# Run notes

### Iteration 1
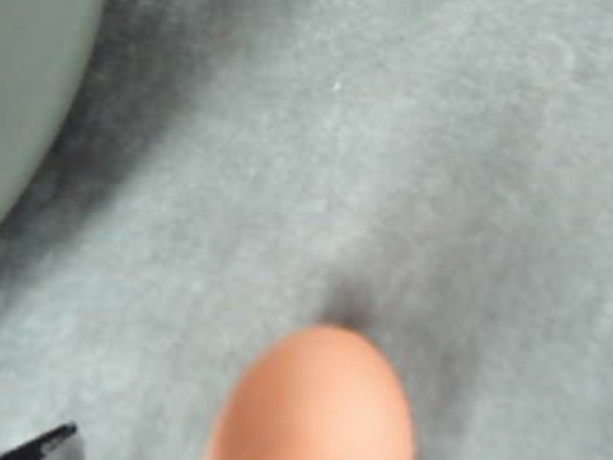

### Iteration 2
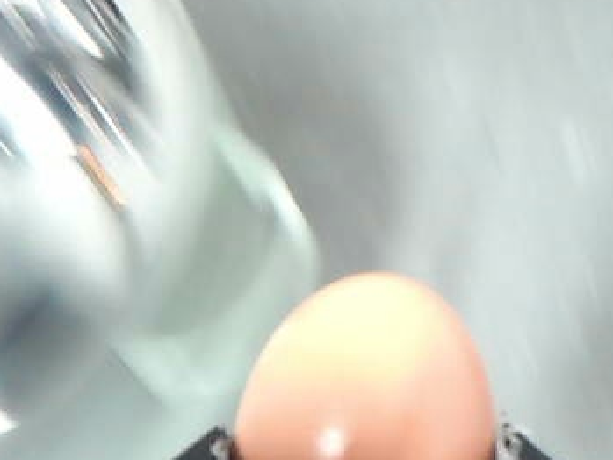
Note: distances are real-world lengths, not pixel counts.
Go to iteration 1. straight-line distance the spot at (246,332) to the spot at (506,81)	0.089 metres
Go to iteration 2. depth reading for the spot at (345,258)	0.356 metres
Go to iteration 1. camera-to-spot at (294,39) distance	0.208 metres
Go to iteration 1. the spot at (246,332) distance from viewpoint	0.193 metres
